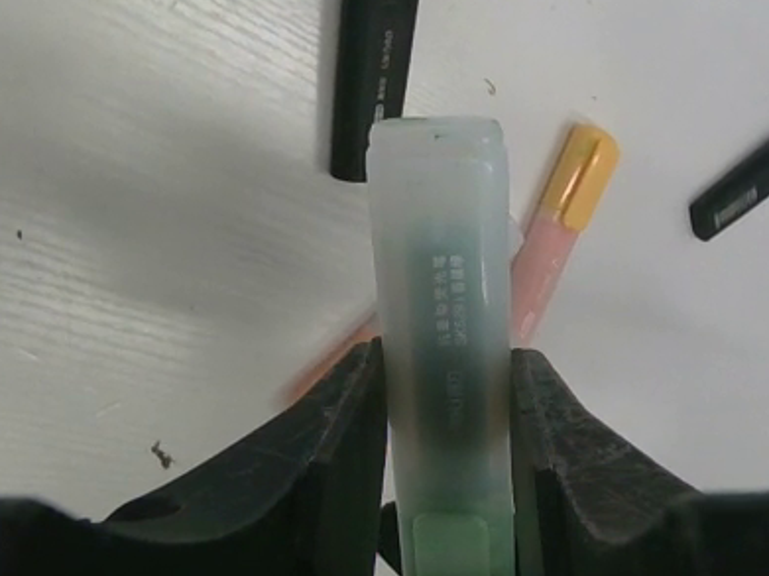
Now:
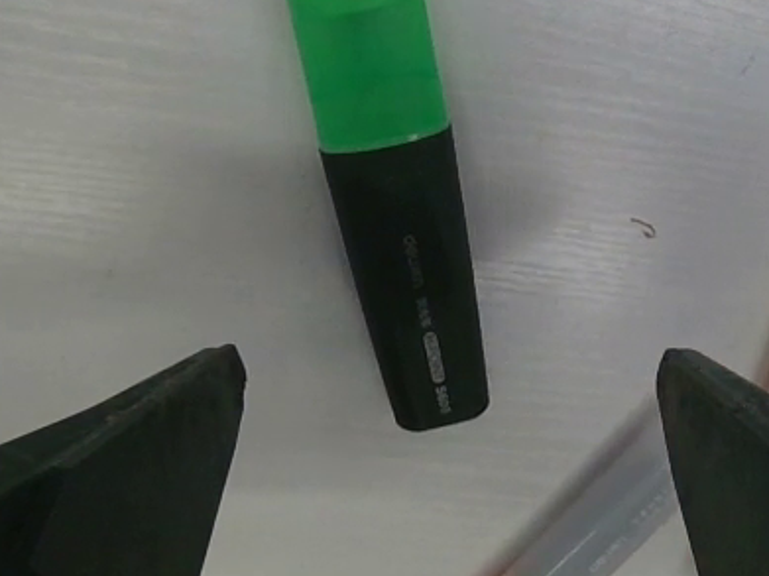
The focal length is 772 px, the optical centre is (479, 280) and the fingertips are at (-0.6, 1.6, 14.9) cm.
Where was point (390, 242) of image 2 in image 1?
[377, 29]
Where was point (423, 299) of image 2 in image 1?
[384, 79]
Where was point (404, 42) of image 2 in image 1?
out of view
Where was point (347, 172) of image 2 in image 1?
out of view
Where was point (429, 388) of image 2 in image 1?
[364, 146]
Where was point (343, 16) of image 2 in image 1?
out of view
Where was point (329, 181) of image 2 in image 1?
out of view
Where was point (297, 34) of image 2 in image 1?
out of view
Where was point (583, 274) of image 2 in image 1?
[453, 106]
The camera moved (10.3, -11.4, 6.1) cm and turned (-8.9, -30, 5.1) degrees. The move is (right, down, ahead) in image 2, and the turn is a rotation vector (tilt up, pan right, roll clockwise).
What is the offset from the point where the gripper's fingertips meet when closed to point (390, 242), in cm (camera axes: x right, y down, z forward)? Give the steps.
Match in image 1: (377, 29)
Lens distortion: small
Corrected for the turn = (377, 29) rotated by (8.9, 30, -5.1) degrees = (774, -145)
Disparity in y = -145 - 242 = -387 px
Pixels from centre = -145 - 280 = -425 px
Depth = (focal length * move down - pixels from centre * move ahead) / disparity = (772 * (-11.4) - (-425) * 6.1) / (-387) = (-8800.8 - (-2592.5)) / (-387) = -6208.3 / (-387) = 16.0 cm
Right of the camera = (x - centre x) * depth / focal length = (390 - 479) * 16.0 / 772 = -1.8 cm
Down from the camera = (y - centre y) * depth / focal length = (242 - 280) * 16.0 / 772 = -0.8 cm
From the fingertips = (right, down, depth) - fingertips = (-1.8, -0.8, 16.0) - (-0.6, 1.6, 14.9) = (-1.2, -2.4, 1.1) cm
Between the fingers? no
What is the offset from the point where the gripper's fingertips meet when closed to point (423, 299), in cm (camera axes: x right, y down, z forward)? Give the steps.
Match in image 1: (384, 79)
Lens distortion: small
Corrected for the turn = (384, 79) rotated by (8.9, 30, -5.1) degrees = (786, -88)
Disparity in y = -88 - 299 = -387 px
Pixels from centre = -88 - 280 = -368 px
Depth = (focal length * move down - pixels from centre * move ahead) / disparity = (772 * (-11.4) - (-368) * 6.1) / (-387) = (-8800.8 - (-2244.8)) / (-387) = -6556 / (-387) = 16.9 cm
Right of the camera = (x - centre x) * depth / focal length = (423 - 479) * 16.9 / 772 = -1.2 cm
Down from the camera = (y - centre y) * depth / focal length = (299 - 280) * 16.9 / 772 = 0.4 cm
From the fingertips = (right, down, depth) - fingertips = (-1.2, 0.4, 16.9) - (-0.6, 1.6, 14.9) = (-0.6, -1.2, 2.0) cm
Between the fingers? no
